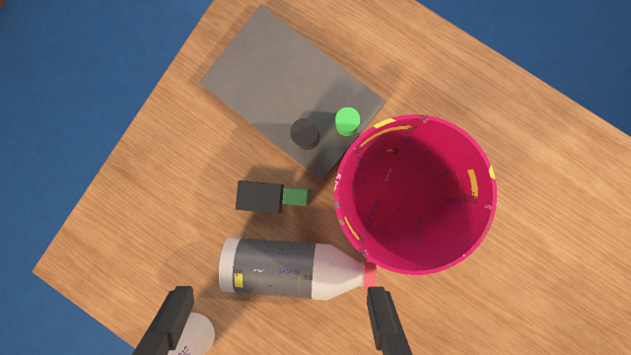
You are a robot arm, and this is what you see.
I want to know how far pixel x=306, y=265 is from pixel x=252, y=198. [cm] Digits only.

10.5

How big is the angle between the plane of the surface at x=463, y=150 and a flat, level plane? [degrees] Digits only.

86

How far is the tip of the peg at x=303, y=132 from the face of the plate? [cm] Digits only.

4.6

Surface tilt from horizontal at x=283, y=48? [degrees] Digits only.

0

